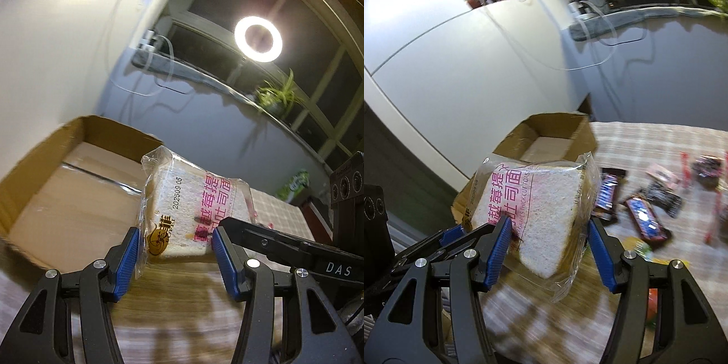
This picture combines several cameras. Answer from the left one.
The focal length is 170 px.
### How much distance lies between point x=91, y=66 and the open cardboard box at x=41, y=179, point to point?
350 millimetres

### Find the distance between the open cardboard box at x=41, y=179 and the camera.
184 millimetres

### How much more remote from the camera is point x=178, y=46 than point x=168, y=299?
923 millimetres

### Give me the depth of point x=286, y=198.
962 millimetres

### the camera and point x=155, y=325 less than 70 millimetres apart? Reply YES or NO.
NO

